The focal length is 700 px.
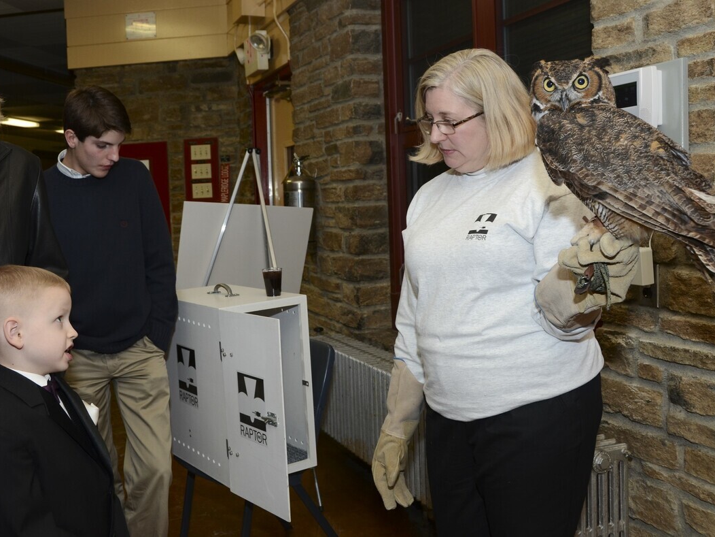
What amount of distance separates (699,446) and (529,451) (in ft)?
2.76

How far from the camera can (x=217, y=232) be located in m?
3.20

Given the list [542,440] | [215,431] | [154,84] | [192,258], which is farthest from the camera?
[154,84]

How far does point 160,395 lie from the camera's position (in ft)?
8.12

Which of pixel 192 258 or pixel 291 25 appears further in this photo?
pixel 291 25

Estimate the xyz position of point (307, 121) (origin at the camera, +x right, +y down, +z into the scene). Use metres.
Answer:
(-0.31, -0.92, 4.40)

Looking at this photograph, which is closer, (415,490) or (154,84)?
(415,490)

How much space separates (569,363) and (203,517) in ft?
7.29

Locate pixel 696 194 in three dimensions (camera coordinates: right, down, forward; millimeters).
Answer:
(456, -99, 929)

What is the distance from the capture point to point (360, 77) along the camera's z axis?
3.77 metres

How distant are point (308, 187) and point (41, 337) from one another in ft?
9.43

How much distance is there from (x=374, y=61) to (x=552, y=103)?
286cm

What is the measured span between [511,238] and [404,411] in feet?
1.86

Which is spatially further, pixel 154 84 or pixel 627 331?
pixel 154 84

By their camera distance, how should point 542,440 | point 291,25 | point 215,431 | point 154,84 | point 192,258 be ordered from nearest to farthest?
point 542,440 → point 215,431 → point 192,258 → point 291,25 → point 154,84

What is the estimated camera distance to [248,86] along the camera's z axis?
5780mm

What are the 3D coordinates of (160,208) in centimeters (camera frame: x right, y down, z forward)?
(-73, -22, 258)

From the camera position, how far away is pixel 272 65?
5.15m

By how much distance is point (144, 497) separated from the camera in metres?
2.40

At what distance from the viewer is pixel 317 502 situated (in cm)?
317

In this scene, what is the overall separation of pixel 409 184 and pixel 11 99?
6584 mm

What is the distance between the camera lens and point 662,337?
6.48 ft

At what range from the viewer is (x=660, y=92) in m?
1.72
